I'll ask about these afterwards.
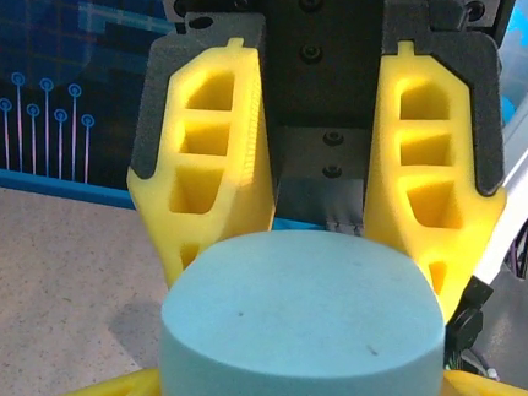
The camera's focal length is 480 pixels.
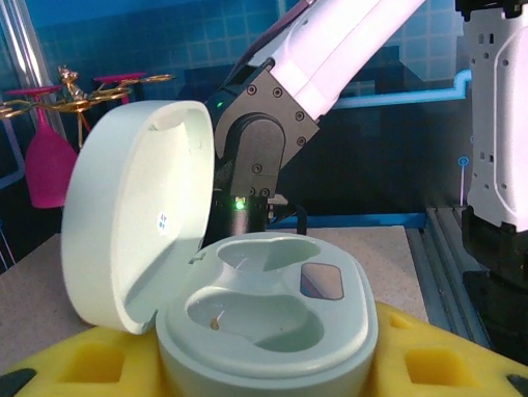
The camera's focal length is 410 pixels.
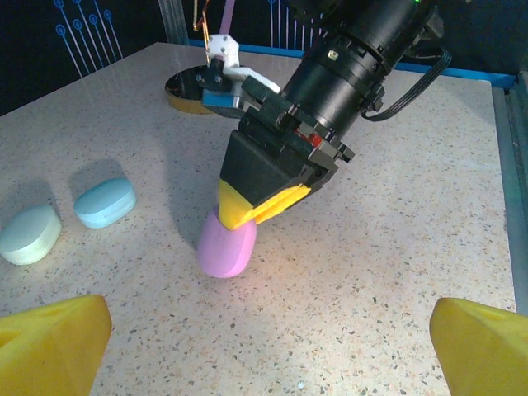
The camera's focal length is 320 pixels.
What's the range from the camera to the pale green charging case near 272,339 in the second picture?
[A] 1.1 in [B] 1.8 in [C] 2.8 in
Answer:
C
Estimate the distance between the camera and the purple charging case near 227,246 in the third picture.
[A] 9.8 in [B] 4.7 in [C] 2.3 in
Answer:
A
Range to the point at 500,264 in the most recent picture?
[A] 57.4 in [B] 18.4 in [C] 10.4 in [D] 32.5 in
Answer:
C
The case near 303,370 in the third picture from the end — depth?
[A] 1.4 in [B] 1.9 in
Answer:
B
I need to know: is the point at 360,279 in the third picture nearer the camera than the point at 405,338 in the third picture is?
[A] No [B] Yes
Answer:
A
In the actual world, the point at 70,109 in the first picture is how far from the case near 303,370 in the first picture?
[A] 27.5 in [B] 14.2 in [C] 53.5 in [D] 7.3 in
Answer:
A
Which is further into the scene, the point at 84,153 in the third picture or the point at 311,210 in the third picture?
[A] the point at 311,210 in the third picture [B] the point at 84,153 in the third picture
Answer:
B
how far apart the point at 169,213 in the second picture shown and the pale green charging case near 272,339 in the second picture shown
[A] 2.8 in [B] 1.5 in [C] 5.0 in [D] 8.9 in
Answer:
B
